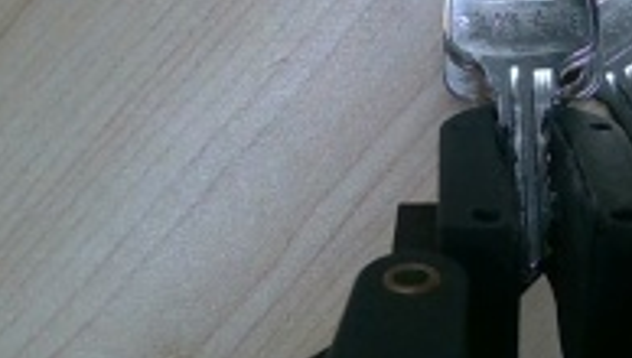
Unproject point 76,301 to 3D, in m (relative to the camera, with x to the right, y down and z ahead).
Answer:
(-0.044, 0.023, 0.146)

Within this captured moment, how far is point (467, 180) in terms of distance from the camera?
86 millimetres

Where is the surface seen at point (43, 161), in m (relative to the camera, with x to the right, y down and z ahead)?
(-0.050, -0.004, 0.145)

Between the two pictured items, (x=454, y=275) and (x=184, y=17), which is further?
(x=184, y=17)

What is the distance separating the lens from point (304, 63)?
135 mm

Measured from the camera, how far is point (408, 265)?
7.6 cm

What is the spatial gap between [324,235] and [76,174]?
0.158 ft

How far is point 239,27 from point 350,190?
0.04 metres

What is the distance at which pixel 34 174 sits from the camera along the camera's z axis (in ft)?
0.48

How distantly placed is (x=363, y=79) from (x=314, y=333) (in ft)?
0.16

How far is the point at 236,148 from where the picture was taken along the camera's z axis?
13.8cm

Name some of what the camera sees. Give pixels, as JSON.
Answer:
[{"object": "keys", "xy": [545, 37]}]

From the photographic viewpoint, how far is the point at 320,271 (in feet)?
0.45

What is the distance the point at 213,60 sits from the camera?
138mm

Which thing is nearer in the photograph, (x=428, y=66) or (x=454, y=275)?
(x=454, y=275)

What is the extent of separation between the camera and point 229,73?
0.14 metres

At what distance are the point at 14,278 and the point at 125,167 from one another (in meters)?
0.03

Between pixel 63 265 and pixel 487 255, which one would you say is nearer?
pixel 487 255
